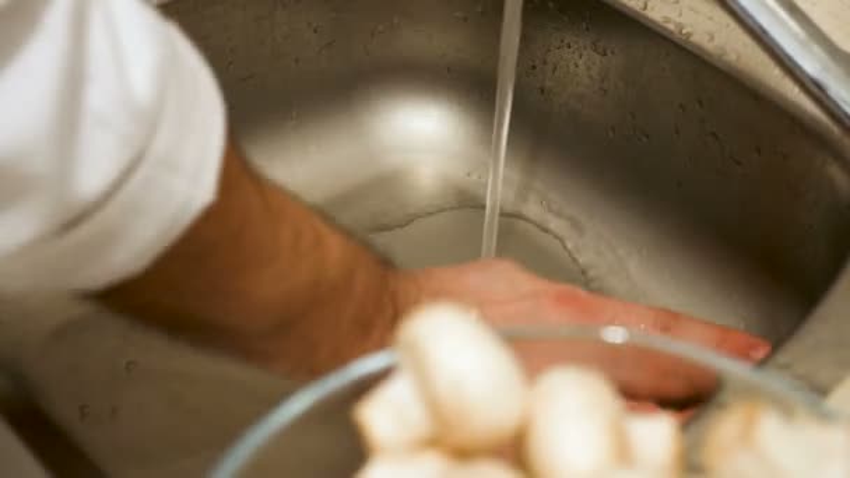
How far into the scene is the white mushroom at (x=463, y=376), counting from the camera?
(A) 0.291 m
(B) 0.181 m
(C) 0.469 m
C
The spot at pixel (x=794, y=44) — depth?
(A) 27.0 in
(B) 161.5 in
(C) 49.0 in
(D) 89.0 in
A
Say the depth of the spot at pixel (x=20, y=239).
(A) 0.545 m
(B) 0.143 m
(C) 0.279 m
A
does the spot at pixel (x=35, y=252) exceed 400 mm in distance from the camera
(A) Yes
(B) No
A
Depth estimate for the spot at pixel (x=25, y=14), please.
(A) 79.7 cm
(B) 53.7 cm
B
